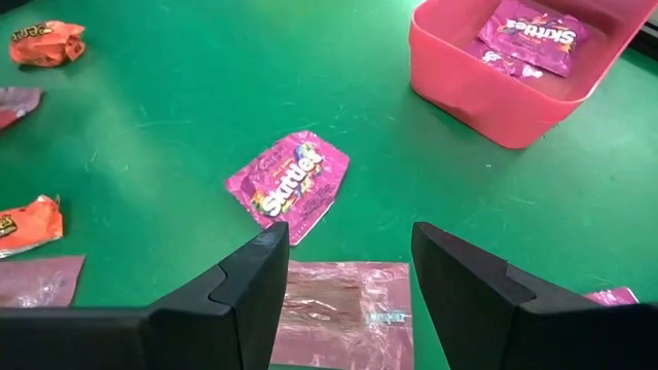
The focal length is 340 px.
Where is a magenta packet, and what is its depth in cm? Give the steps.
Location: (286, 184)
Endpoints: (255, 218), (329, 144)
Size in pixels = √((329 − 255)² + (218 − 144)²) = 105 px
Actual size ≈ 7.9 cm
Depth = focal length × actual size ÷ size in pixels = 340 × 7.9 ÷ 105 = 25.6 cm
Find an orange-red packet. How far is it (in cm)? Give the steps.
Location: (46, 44)
Endpoints: (47, 22), (47, 66)
Size in pixels = 66 − 22 = 44 px
Actual size ≈ 4.1 cm
Depth = focal length × actual size ÷ size in pixels = 340 × 4.1 ÷ 44 = 31.7 cm
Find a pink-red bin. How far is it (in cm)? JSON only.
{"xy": [510, 108], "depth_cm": 22.2}
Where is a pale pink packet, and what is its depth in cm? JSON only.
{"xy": [345, 325], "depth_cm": 20.2}
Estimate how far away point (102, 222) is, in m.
0.25
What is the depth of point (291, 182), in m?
0.24
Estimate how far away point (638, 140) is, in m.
0.26
